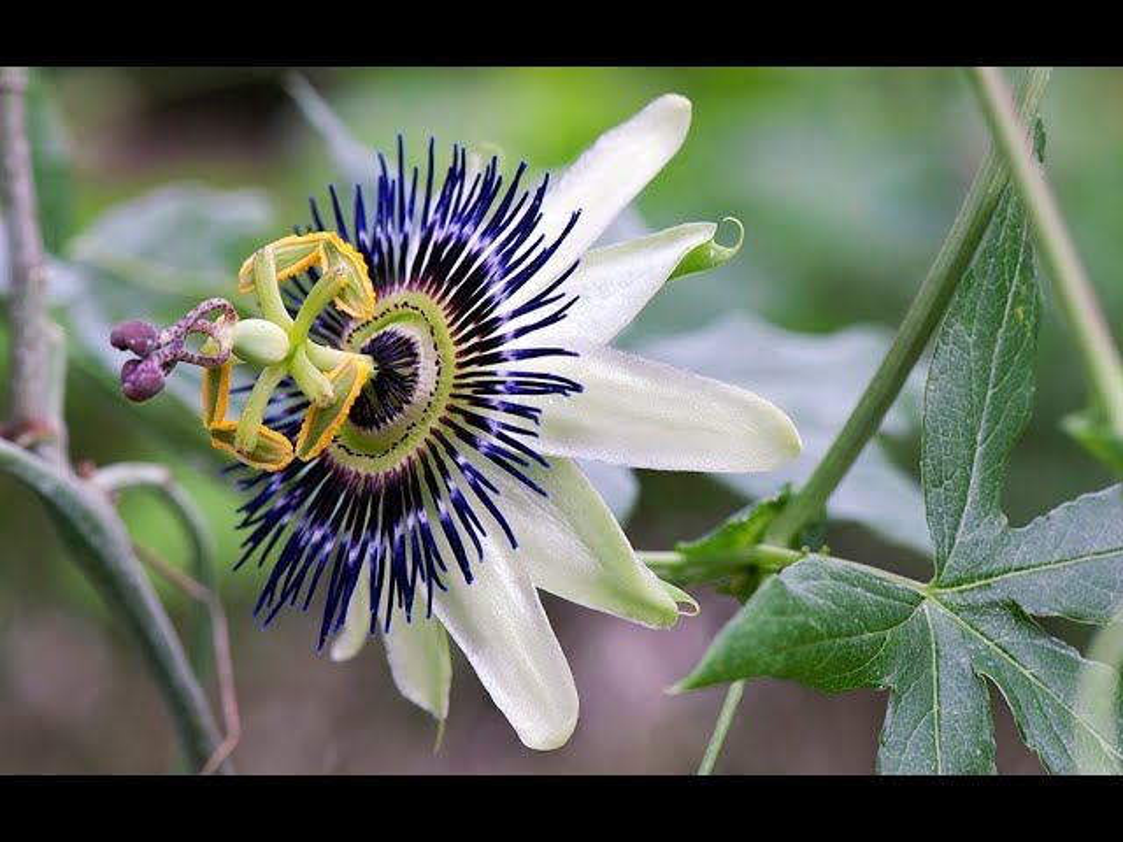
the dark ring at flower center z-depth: 26 cm
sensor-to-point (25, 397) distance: 30 cm
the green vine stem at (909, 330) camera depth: 25 cm
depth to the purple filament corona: 26 cm
